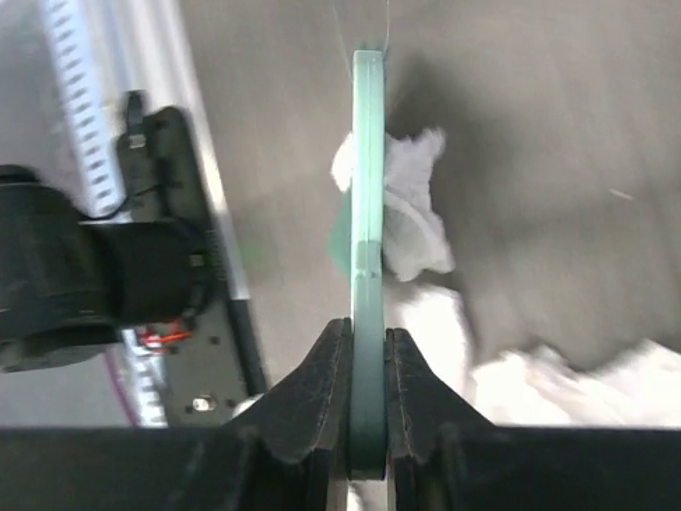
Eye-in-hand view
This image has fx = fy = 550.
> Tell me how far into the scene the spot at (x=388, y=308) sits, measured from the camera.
Looks like 280 mm.
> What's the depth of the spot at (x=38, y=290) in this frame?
Roughly 241 mm from the viewpoint.
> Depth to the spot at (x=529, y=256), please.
About 237 mm.
